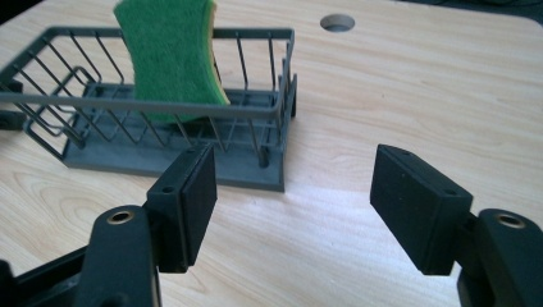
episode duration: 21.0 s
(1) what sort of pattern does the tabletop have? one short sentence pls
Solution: It has a pale wood-grain pattern.
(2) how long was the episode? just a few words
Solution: 21.0 s
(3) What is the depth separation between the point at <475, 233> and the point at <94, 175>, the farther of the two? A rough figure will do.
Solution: Approx. 21 cm.
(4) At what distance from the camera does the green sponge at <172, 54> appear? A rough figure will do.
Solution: Approx. 21 cm.
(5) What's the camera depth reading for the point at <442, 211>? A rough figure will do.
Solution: Approx. 7 cm.
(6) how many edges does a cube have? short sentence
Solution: A cube has 12 edges.
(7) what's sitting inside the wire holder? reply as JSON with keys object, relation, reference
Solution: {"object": "sponge", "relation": "in", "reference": "wire holder"}
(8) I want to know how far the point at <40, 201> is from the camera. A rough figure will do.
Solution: Approx. 27 cm.
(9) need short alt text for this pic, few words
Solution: Gripper facing a sponge in a wire basket
